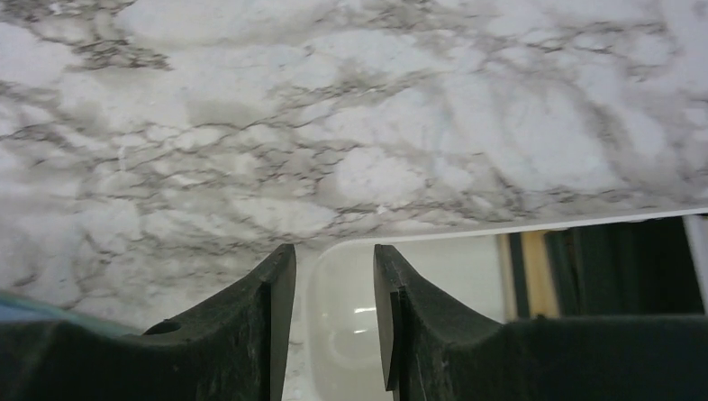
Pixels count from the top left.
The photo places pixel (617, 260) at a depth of 28.9 cm.
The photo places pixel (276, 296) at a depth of 10.8 cm.
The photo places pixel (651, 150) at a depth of 32.2 cm.
